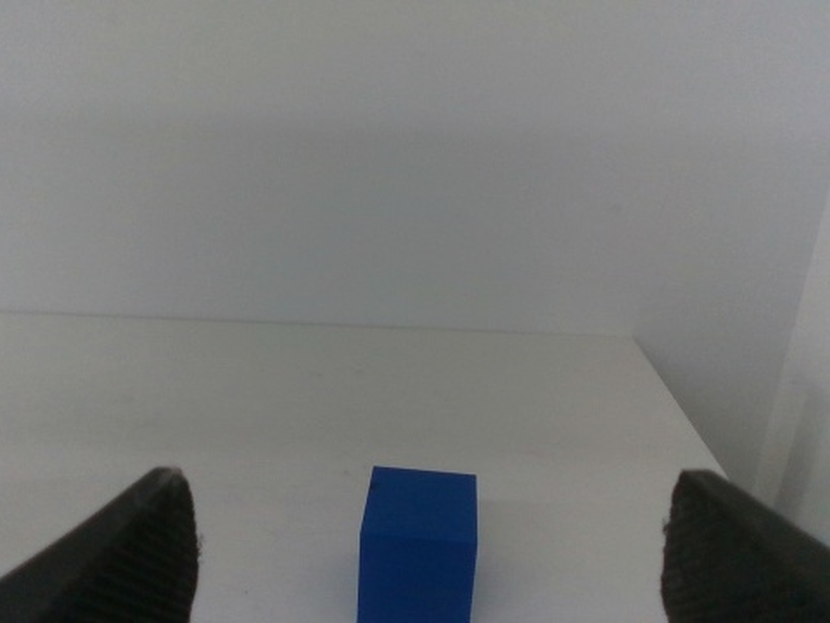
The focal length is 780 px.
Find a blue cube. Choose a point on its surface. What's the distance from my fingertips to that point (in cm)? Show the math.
Where the fingertips would meet: pixel (431, 526), depth ~ 11.9 cm
Blue cube: pixel (421, 540), depth ~ 32.4 cm
Forward = object depth - fingertip depth = 32.4 - 11.9 = 20.5 cm
Right of the fingertips ~ 0.9 cm
Down from the fingertips ~ 6.1 cm
Distance = sqrt(forward**2 + right**2 + down**2) = sqrt(20.5**2 + 0.9**2 + 6.1**2) = 21.4 cm
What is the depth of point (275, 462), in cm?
46.8
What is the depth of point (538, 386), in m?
0.577
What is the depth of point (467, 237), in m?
0.637
